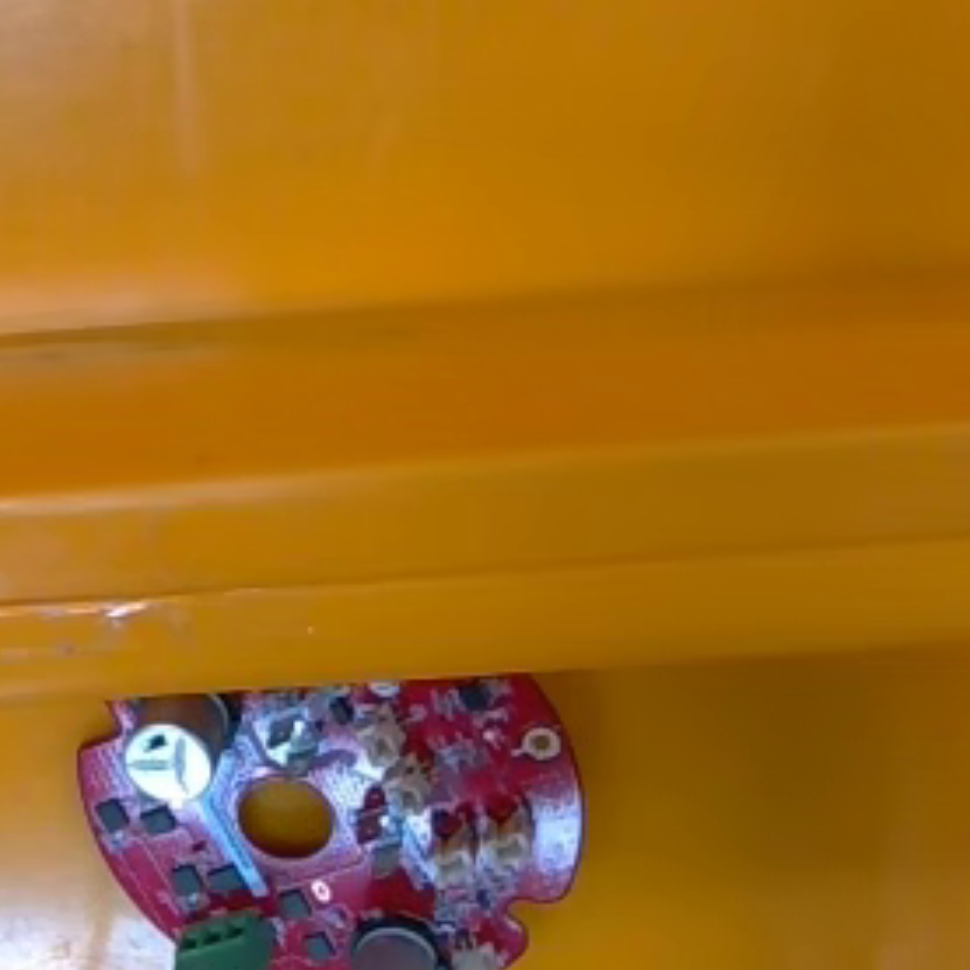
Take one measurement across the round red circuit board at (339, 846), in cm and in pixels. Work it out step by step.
Physical size: about 8.9 cm
Edges: (111, 866), (582, 825)
Apparent size = sqrt((582 - 111)^2 + (866 - 825)^2) = 473 px
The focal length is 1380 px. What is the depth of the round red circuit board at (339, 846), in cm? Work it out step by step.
Distance from the camera = focal length * physical size / apparent size = 1380 * 8.9 / 473 = 26.0 cm
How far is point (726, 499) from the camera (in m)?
0.172
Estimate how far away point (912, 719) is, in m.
0.253
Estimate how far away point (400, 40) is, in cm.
21.5
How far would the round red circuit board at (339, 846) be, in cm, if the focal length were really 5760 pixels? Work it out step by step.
Distance from the camera = focal length * physical size / apparent size = 5760 * 8.9 / 473 = 108.4 cm
